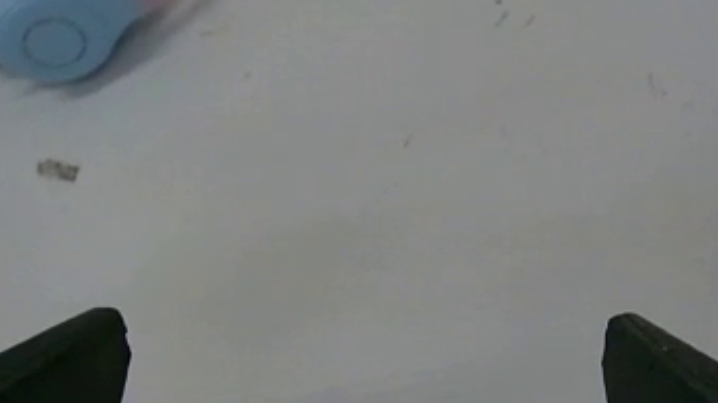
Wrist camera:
> For the next grasp on the headphones located at (45, 5), shift left or shift right?
left
> How much further along its pointing direction must the tool tip go to reach the level of the headphones located at (45, 5), in mm? Number only.
285
